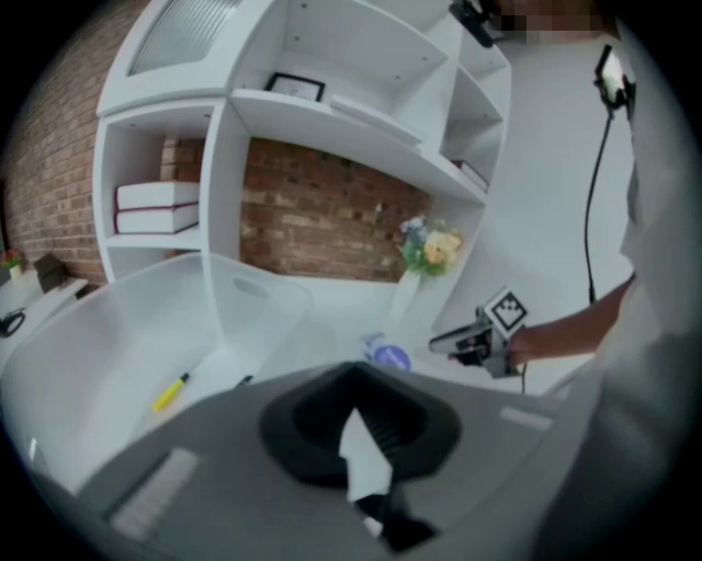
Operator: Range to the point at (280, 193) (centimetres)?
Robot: About 48.7 cm from the camera.
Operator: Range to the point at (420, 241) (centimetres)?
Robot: About 54.8 cm from the camera.
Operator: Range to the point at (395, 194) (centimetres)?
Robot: About 62.3 cm from the camera.
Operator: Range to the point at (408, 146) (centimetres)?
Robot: About 27.1 cm from the camera.
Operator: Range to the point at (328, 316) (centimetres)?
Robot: About 54.9 cm from the camera.
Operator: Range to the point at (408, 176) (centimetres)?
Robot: About 47.9 cm from the camera.
